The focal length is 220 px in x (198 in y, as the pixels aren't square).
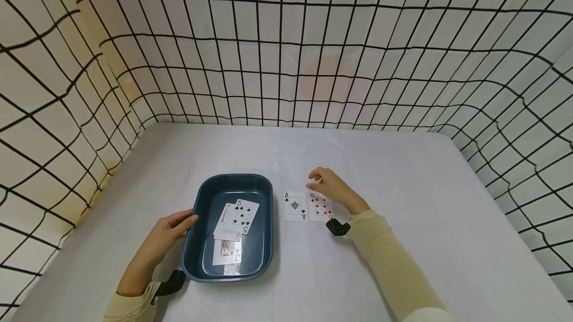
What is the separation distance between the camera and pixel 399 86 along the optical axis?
0.597 meters

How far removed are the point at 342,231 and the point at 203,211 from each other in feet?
1.008

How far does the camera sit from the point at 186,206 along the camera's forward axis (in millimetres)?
521

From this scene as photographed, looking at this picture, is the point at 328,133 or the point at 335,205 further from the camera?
the point at 328,133

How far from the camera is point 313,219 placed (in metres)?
0.507

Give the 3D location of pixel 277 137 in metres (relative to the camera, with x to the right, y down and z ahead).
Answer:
(-0.015, -0.087, 0.691)

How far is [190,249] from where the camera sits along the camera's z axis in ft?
1.433

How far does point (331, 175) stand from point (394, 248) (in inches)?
7.64

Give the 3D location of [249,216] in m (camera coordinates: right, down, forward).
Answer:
(-0.075, 0.141, 0.503)

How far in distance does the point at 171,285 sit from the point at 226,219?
16.7 cm

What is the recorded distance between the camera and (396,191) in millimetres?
571

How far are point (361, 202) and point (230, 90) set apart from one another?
1.609ft

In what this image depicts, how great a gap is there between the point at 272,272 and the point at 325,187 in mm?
219

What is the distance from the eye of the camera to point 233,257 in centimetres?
44.0

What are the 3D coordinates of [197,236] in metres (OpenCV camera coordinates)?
(-0.178, 0.175, 0.457)

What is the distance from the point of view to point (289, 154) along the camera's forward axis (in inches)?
25.59

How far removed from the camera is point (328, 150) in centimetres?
66.2

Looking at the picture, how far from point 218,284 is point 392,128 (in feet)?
2.315

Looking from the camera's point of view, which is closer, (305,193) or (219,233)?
(219,233)

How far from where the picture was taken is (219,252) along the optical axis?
0.447 metres

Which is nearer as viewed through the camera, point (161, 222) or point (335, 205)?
point (161, 222)

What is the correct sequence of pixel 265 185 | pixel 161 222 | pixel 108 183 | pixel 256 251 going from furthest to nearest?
pixel 108 183 > pixel 265 185 > pixel 256 251 > pixel 161 222

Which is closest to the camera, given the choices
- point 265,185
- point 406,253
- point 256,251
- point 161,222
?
point 406,253
